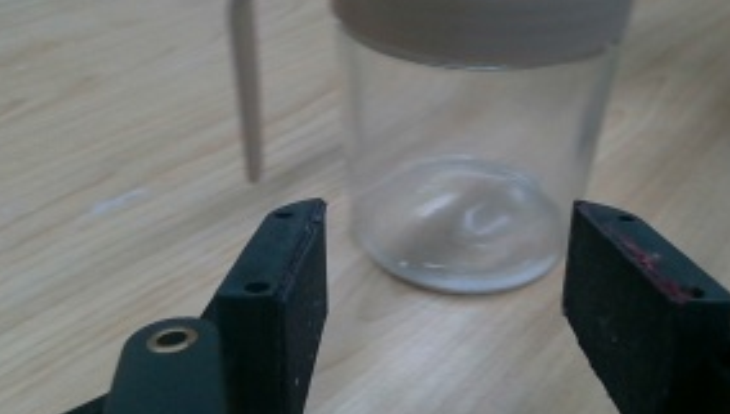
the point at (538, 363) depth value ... 15.1 cm
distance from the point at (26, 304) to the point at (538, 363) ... 15.5 cm
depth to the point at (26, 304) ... 17.7 cm
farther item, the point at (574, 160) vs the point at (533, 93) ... the point at (574, 160)
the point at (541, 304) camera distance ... 16.7 cm
